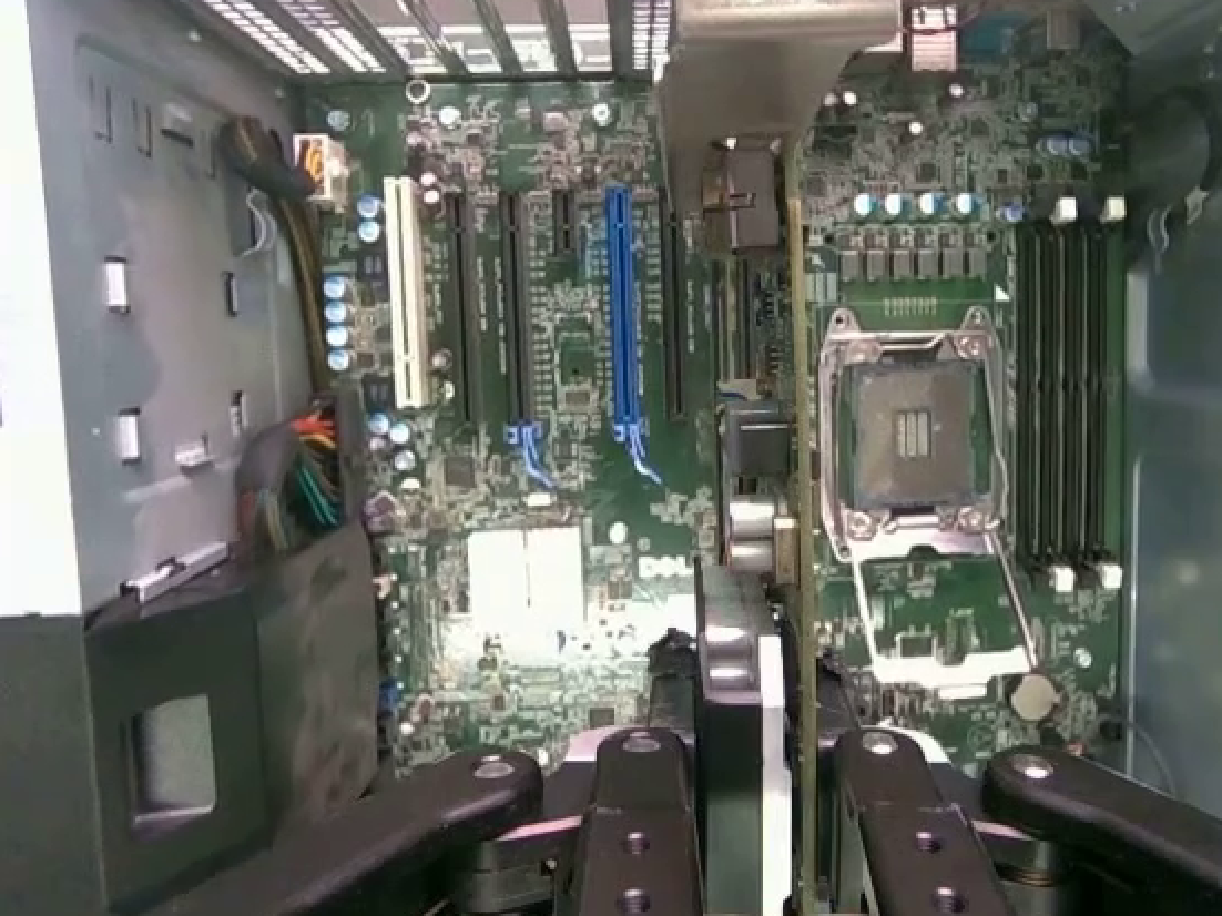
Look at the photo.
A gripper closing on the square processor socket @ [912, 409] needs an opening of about 5.0 cm.
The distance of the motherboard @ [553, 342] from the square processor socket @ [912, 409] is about 14.6 cm.
